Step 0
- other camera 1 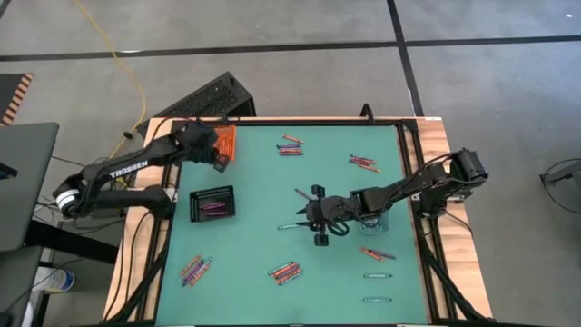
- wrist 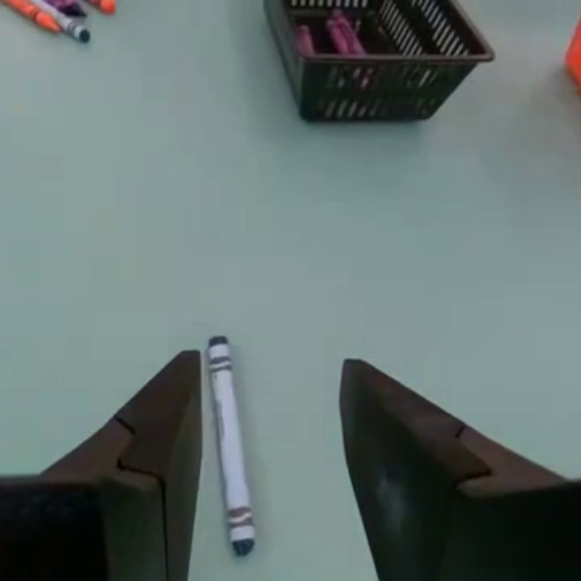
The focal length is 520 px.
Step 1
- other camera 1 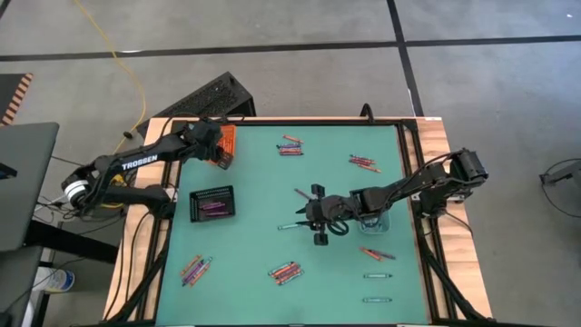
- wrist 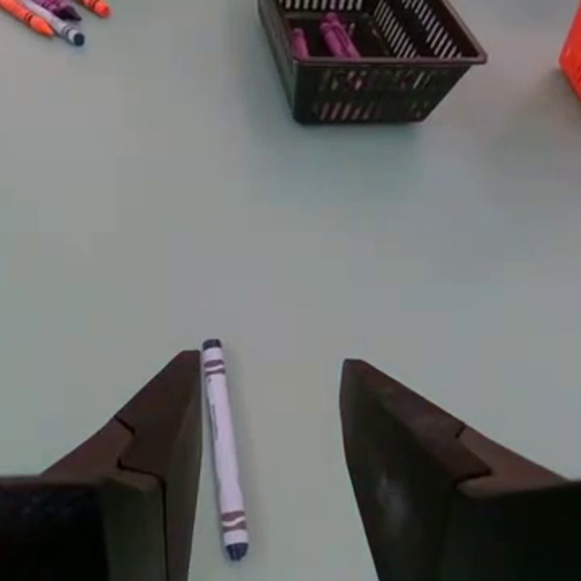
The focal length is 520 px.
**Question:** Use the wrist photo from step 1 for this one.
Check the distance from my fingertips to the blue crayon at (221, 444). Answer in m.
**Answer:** 0.089m

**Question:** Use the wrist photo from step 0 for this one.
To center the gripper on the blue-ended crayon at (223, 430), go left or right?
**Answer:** left

